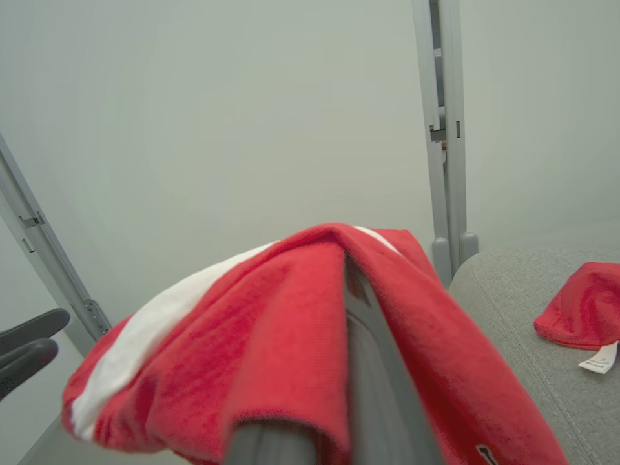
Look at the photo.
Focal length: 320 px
Operator: Check if the surface at column 256, row 187 is closer to camera than the surface at column 518, row 248. (Y/N)
Robot: N
Operator: please estimate depth for the surface at column 432, row 55
(Unit: mm)
Robot: About 589mm
Operator: Determine whether the surface at column 119, row 281 is positioned farther from the camera than the surface at column 286, row 166. (Y/N)
Robot: Y
